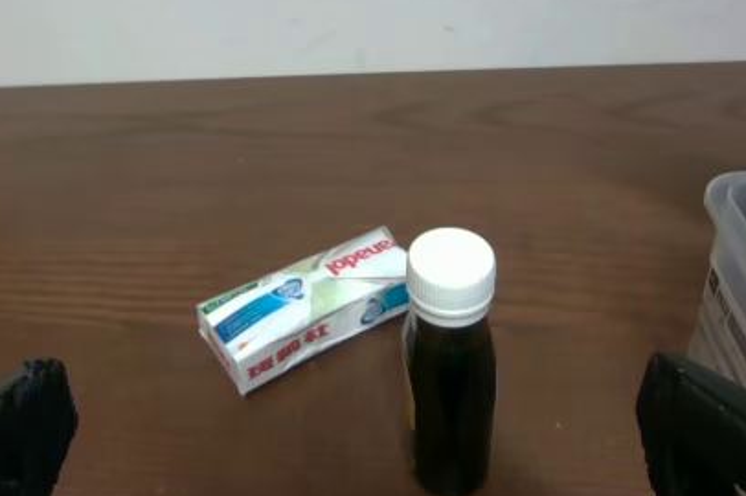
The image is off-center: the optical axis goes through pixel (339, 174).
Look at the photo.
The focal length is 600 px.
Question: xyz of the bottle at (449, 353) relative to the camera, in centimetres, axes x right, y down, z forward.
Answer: (3.6, 6.0, 20.0)

